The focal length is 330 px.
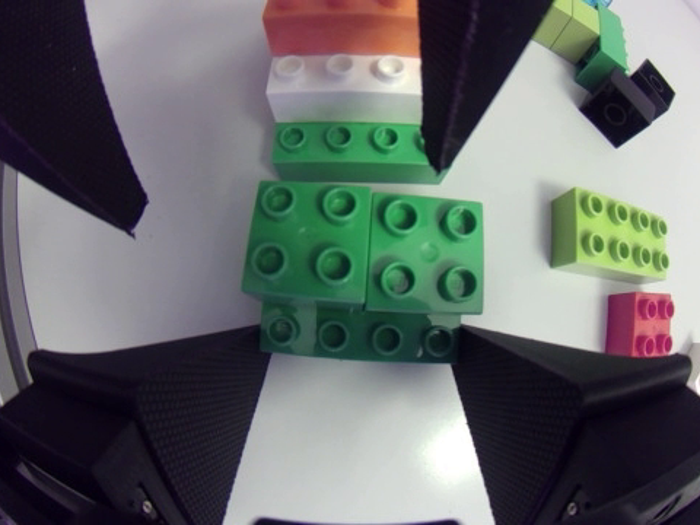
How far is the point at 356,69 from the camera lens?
0.302 feet

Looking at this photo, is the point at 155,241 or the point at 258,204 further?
the point at 155,241

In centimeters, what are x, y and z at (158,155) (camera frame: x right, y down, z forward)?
(-8.9, -4.8, 13.0)

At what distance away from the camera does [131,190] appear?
0.215 feet

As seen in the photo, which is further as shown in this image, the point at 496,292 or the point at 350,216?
the point at 496,292

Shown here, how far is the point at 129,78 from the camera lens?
0.138 metres

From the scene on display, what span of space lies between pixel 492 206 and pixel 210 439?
12.7cm

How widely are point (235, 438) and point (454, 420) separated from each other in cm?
7.9

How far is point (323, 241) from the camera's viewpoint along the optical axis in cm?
9.2

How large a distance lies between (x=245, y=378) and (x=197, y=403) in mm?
33

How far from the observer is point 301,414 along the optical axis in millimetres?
114

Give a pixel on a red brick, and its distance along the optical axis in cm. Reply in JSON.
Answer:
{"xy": [639, 321], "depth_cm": 9.9}

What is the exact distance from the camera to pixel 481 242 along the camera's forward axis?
0.301 feet

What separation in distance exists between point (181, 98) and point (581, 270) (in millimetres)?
199

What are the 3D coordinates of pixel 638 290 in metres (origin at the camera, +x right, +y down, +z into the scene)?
(0.143, 0.017, 0.119)

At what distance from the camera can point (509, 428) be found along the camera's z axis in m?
0.067

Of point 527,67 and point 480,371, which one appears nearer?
point 480,371

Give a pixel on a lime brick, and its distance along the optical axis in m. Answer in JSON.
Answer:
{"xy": [611, 232], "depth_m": 0.104}

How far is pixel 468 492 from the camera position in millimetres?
108
